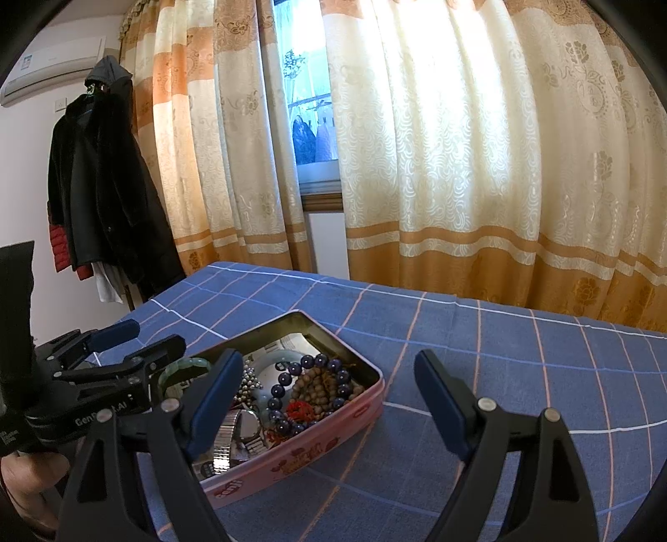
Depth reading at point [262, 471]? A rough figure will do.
Around 0.14 meters.
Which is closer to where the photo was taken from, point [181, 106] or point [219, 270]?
Point [219, 270] is nearer.
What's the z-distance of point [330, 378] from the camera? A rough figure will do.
0.23 meters from the camera.
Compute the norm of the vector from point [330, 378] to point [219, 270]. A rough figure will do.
roughly 0.46 meters
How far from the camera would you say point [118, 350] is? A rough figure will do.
Around 0.33 meters.
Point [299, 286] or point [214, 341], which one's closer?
Point [214, 341], I think.
